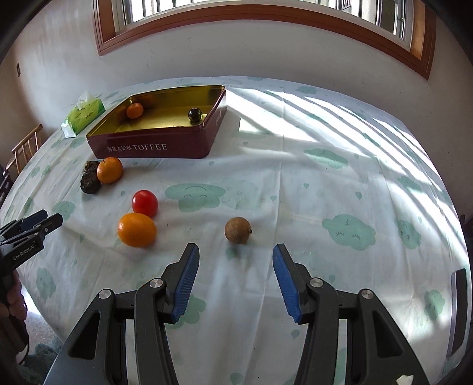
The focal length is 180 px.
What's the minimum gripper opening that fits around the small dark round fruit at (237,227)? 2.3 cm
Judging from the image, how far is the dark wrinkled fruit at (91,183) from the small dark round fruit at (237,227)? 22.4 cm
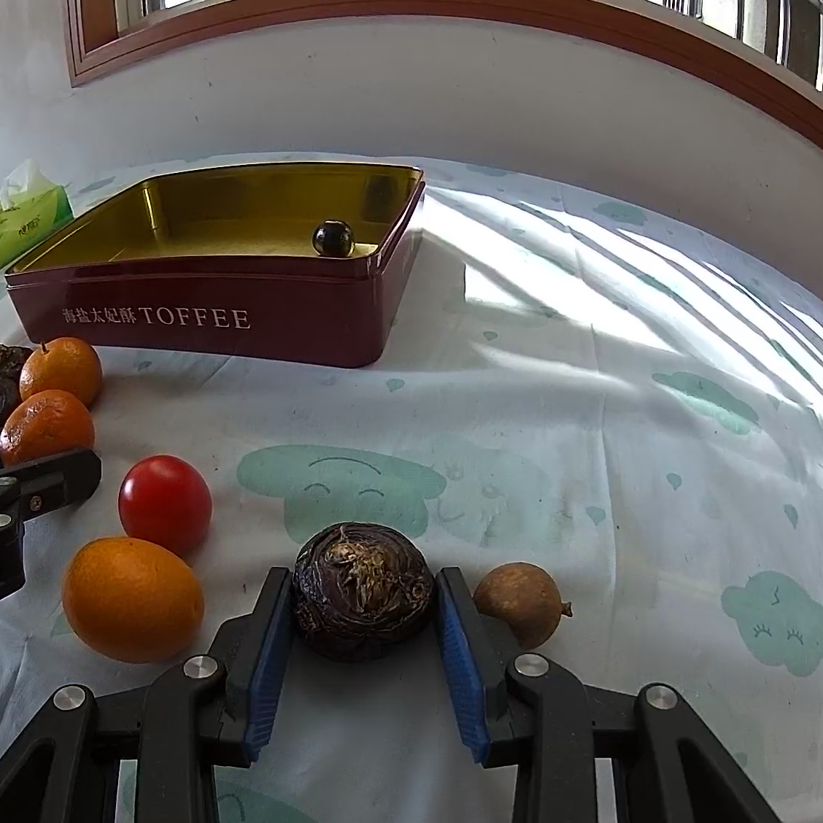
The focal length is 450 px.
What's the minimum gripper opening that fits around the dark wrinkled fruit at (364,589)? 3.5 cm
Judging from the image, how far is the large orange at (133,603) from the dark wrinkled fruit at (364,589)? 5.7 cm
